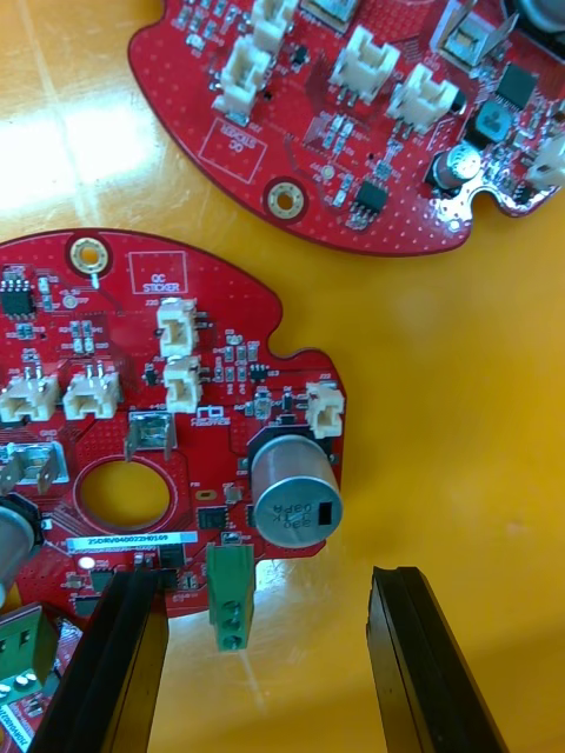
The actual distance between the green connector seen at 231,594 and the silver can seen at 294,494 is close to 3.3 cm.
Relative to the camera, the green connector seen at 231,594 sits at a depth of 9.7 cm.
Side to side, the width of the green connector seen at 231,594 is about 1.0 cm.
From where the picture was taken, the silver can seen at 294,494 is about 8.0 cm away.
